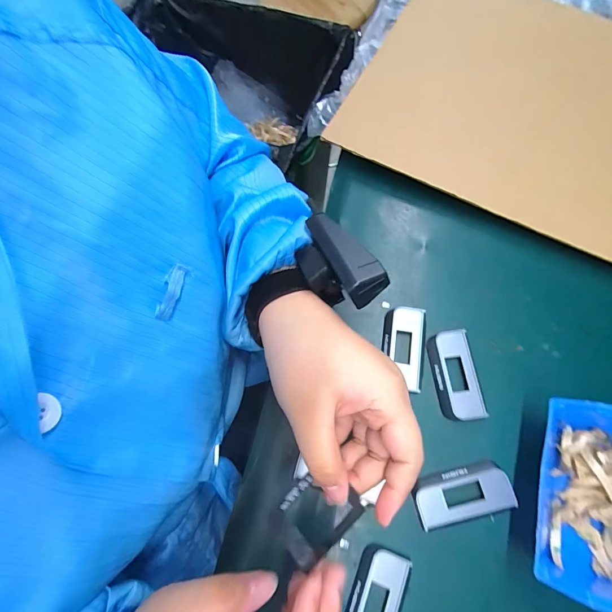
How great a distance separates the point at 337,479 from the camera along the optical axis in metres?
0.206

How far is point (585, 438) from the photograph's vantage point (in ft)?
0.919

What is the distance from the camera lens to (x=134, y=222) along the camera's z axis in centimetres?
19.2

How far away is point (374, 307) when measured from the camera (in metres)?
0.333

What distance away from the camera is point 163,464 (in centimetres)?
22.3

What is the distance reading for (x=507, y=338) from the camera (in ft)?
1.055

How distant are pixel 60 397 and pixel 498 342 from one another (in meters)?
0.331

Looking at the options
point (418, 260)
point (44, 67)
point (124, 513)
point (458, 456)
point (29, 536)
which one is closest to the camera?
point (44, 67)

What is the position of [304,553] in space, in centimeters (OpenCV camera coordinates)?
(-0.1, 14.6, 21.0)

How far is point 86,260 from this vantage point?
18.6cm

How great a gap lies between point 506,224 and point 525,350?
0.120m

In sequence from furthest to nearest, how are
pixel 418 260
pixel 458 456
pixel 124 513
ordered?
pixel 418 260 > pixel 458 456 > pixel 124 513

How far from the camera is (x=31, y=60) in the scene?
0.501 feet

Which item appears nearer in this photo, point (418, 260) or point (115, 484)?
point (115, 484)

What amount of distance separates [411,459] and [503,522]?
0.475 feet

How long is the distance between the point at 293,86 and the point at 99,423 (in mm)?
816

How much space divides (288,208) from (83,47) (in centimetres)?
15.3

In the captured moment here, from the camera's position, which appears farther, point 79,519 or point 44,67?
point 79,519

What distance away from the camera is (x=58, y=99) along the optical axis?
16.2 cm

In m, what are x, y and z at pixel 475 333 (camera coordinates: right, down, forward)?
(0.154, 0.025, 0.324)

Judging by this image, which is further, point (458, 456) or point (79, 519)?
point (458, 456)

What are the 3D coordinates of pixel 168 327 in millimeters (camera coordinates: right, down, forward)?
(-82, 13, 212)
